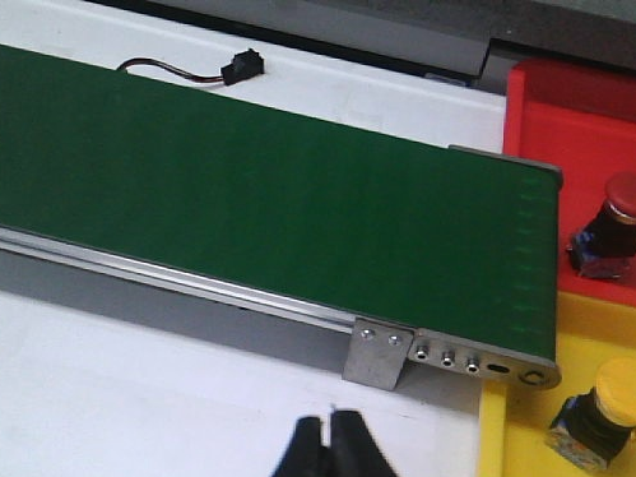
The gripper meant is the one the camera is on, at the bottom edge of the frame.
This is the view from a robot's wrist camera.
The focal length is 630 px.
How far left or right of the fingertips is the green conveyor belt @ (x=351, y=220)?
right 0.5 inches

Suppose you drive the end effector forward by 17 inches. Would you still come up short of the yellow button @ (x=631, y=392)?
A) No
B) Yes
A

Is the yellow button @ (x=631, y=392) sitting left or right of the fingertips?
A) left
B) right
B

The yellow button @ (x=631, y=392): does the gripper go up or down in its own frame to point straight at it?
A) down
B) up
A

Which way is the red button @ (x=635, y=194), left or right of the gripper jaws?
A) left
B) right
B

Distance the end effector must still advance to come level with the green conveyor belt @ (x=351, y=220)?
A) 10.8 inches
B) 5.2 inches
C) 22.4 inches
A

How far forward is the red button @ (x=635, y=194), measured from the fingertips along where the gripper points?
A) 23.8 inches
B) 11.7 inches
B

